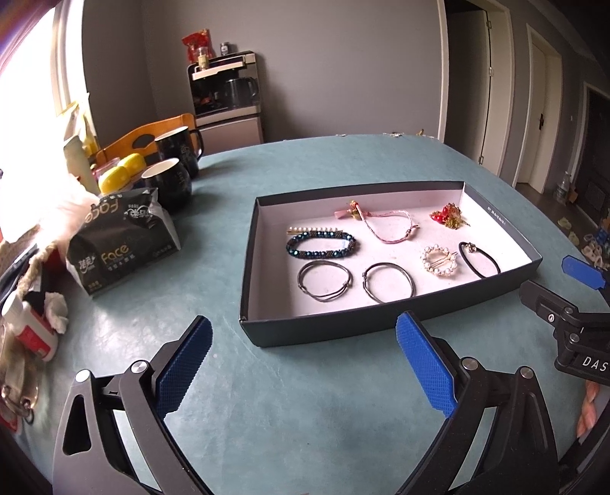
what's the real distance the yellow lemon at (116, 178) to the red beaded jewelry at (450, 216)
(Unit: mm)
506
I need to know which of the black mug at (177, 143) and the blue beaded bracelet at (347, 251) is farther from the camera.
black mug
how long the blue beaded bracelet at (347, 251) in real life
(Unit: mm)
74
